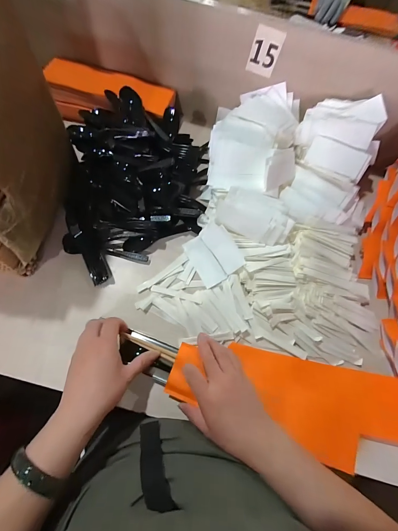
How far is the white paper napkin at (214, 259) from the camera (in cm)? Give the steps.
Opposite edges: (202, 228), (234, 273)
True size ≈ 10.1 cm
Size in the image = √((234 − 202)² + (273 − 228)²) = 55 px
Focal length ≈ 250 px
Distance = focal length × true size / size in the image = 250 × 10.1 / 55 = 45.9 cm
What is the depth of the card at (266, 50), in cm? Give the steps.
Opposite edges: (273, 27), (257, 74)
True size ≈ 8.9 cm
Size in the image = √((273 − 257)² + (74 − 27)²) = 50 px
Distance = focal length × true size / size in the image = 250 × 8.9 / 50 = 44.5 cm
